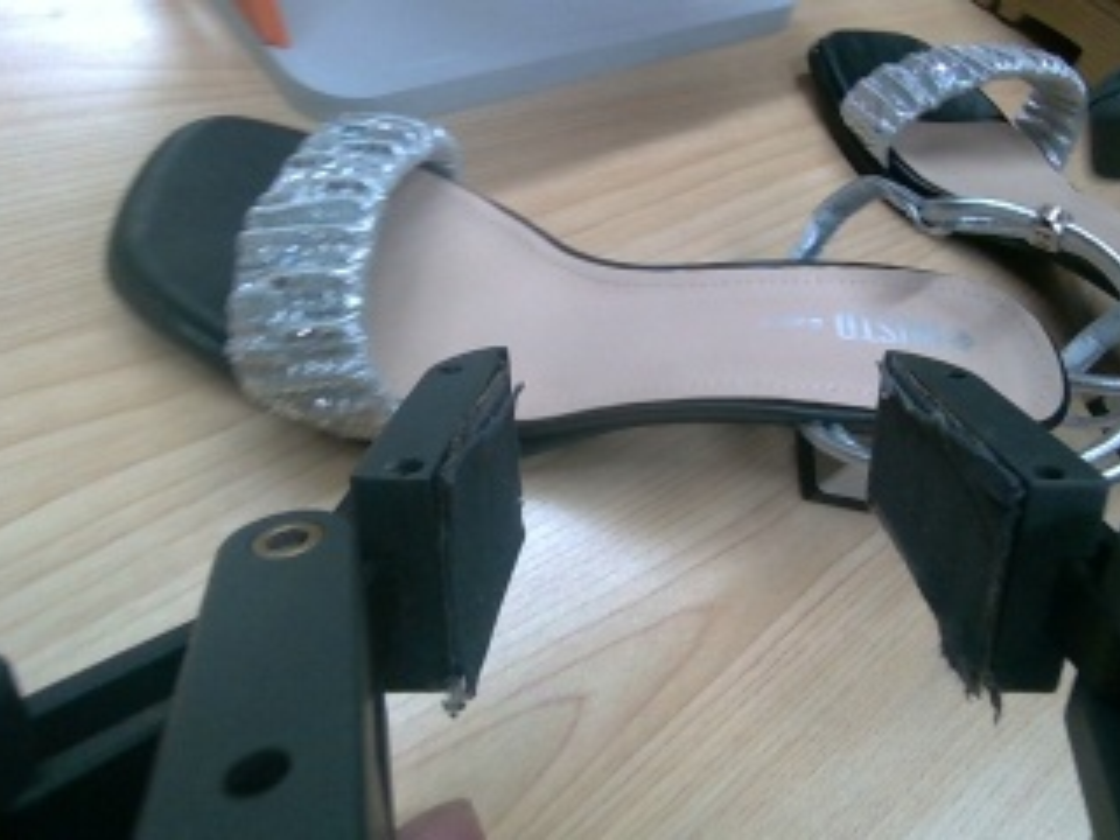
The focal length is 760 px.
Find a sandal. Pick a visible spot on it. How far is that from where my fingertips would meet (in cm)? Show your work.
Where the fingertips would meet: at (680, 387), depth ~ 10.8 cm
Sandal: at (316, 260), depth ~ 16.0 cm
Ahead = object depth - fingertip depth = 16.0 - 10.8 = 5.2 cm
Right of the fingertips ~ -7.4 cm
Down from the fingertips ~ -2.9 cm
Distance = sqrt(ahead**2 + right**2 + down**2) = sqrt(5.2**2 + (-7.4)**2 + (-2.9)**2) = 9.5 cm
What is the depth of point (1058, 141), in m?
0.322
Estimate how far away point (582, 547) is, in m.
0.190
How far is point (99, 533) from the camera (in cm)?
16.1
